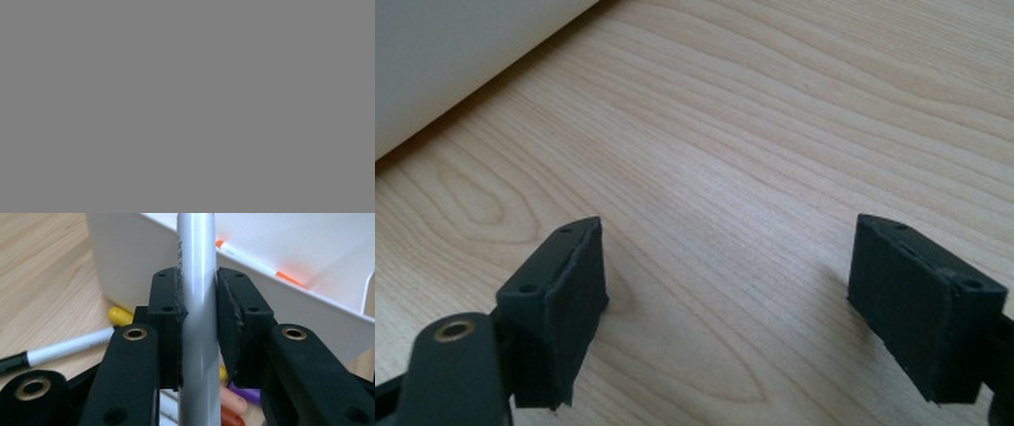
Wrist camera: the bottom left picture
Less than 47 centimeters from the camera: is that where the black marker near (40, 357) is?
yep
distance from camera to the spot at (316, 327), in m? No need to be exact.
0.17 meters
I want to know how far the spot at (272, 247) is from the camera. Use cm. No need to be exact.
34 centimeters
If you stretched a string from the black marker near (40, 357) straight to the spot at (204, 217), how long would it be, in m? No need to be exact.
0.21 meters
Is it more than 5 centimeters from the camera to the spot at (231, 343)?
yep
